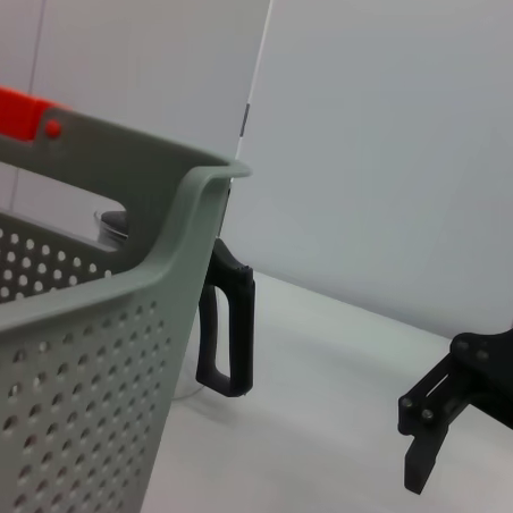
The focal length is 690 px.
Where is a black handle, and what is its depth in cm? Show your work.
Pixel: (229, 275)
Endpoints: (224, 394), (228, 250)
Size in the image = sqrt((228 - 224)^2 + (394 - 250)^2) = 144 px
Actual size ≈ 10.2 cm
Distance = focal length * actual size / size in the image = 690 * 10.2 / 144 = 48.9 cm
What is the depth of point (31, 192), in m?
0.554
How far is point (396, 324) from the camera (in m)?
0.824
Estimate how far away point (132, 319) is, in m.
0.246
